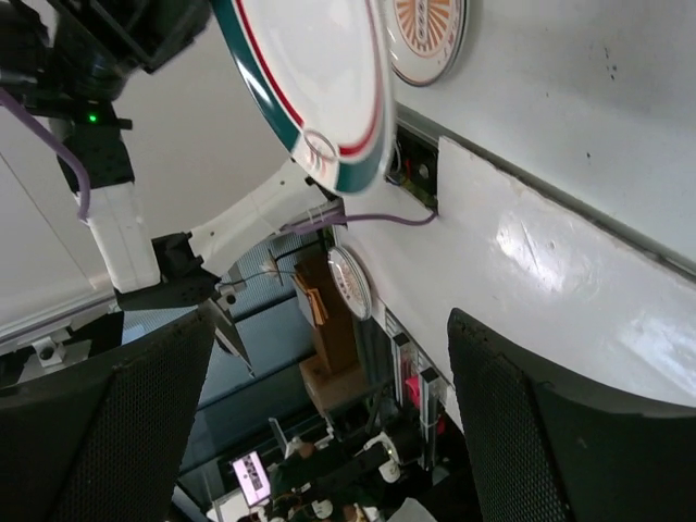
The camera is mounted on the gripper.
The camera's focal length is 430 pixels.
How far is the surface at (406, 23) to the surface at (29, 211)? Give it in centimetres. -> Approximately 68.8 centimeters.
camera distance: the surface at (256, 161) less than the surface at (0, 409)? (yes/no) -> No.
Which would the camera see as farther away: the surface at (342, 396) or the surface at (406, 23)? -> The surface at (342, 396).
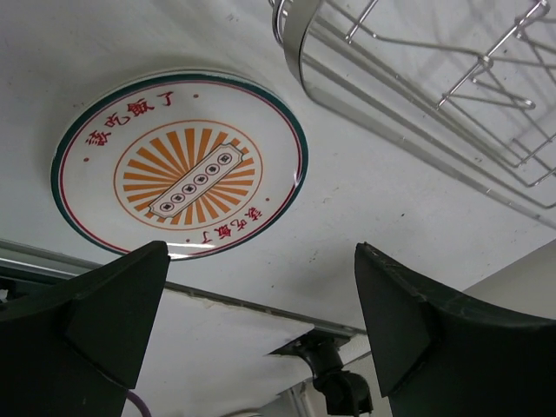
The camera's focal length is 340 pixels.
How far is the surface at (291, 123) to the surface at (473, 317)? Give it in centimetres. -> Approximately 19.7 centimeters.
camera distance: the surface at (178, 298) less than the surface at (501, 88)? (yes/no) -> No.
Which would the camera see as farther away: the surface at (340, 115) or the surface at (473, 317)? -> The surface at (340, 115).
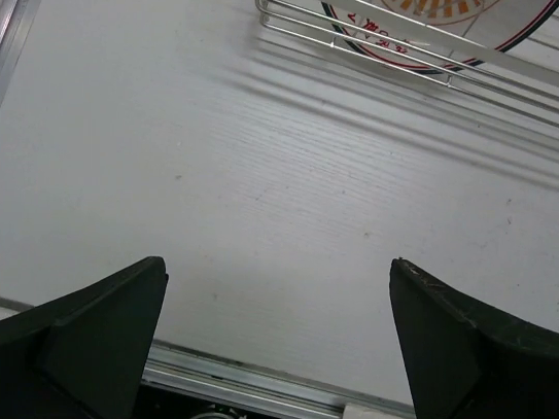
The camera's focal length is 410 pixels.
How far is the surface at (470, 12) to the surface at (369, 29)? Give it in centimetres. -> Approximately 7.9 centimeters.
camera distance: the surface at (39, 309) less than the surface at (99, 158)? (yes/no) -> Yes.
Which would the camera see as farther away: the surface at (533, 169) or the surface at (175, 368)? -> The surface at (533, 169).
